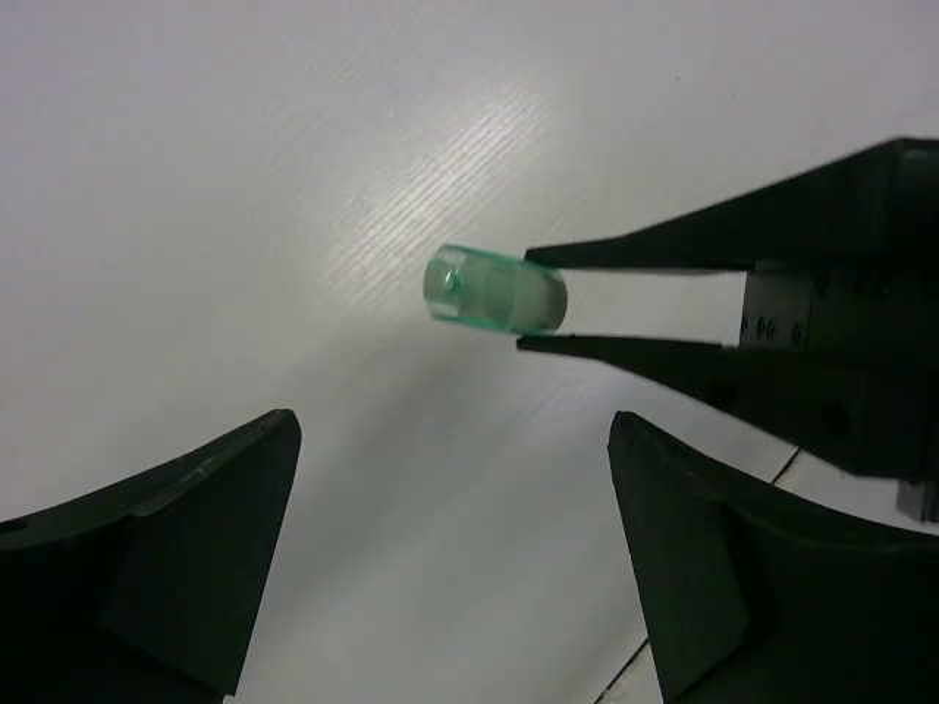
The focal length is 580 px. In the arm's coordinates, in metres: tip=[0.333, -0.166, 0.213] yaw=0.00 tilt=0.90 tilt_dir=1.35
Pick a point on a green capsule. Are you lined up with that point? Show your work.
Green capsule: pixel (474, 286)
Where the gripper would land if lowered vertically: (372, 379)
Gap right in the image ~ 0.009 m
Gap up in the image ~ 0.036 m
Image right, in the arm's axes = (cos(yaw), sin(yaw)) = (cos(0.00), sin(0.00)) = (1.000, 0.000)
Image up, in the arm's axes = (-sin(yaw), cos(yaw)) = (0.000, 1.000)
Move = gap right * image right + gap up * image up = 0.009 * (1.000, 0.000) + 0.036 * (0.000, 1.000) = (0.009, 0.036) m
Goal = tip + move = (0.333, -0.166) + (0.009, 0.036) = (0.342, -0.130) m
Length of the move = sqrt(0.009**2 + 0.036**2) = 0.037 m
Lined up (within 0.02 m)? 0.037 >= 0.02, so no
